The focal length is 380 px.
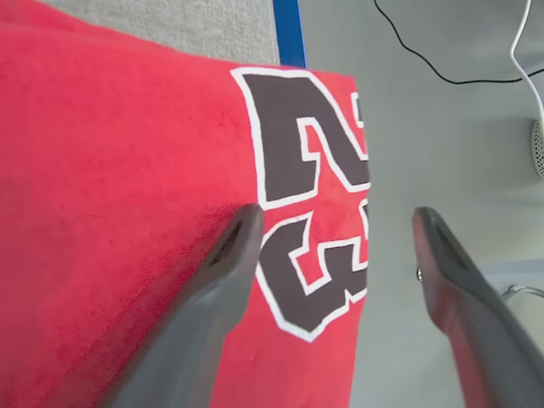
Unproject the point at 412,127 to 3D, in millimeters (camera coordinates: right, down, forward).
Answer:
(346, -189, 896)

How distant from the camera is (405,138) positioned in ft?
2.893

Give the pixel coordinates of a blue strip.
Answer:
(287, 13)

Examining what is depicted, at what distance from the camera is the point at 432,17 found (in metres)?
0.973

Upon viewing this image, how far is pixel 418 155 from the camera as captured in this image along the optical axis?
2.949 ft

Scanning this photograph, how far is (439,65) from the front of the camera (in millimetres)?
976

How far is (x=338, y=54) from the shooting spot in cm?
78.2

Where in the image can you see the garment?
[23,160]

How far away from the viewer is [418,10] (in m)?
0.944

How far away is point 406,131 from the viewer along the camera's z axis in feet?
2.909

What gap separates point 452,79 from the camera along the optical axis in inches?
39.50

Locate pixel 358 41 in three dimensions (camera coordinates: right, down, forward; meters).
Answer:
(0.196, -0.369, 0.825)
